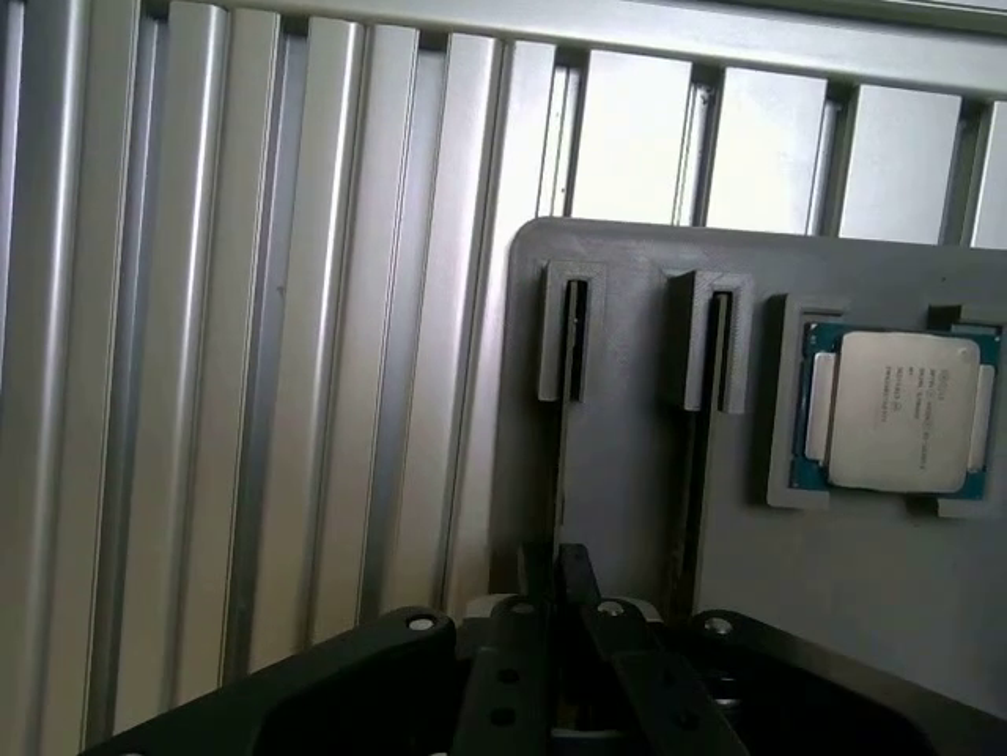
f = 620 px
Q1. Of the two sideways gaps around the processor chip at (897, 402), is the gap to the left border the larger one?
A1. yes

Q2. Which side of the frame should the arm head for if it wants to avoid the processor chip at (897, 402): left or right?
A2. left

